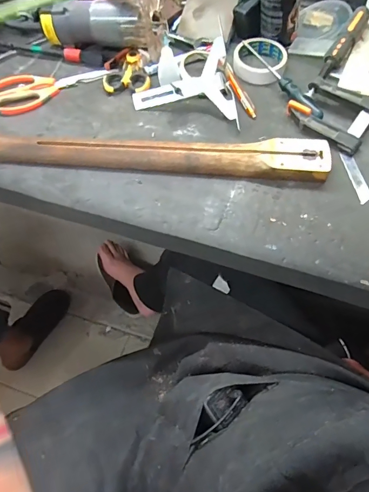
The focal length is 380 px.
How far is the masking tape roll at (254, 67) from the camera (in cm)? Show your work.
Opposite edges: (232, 61), (287, 61)
Real size: about 9.3 cm
Size in pixels = 287 - 232 = 55 px
Depth = focal length * real size / size in pixels = 380 * 9.3 / 55 = 64.3 cm
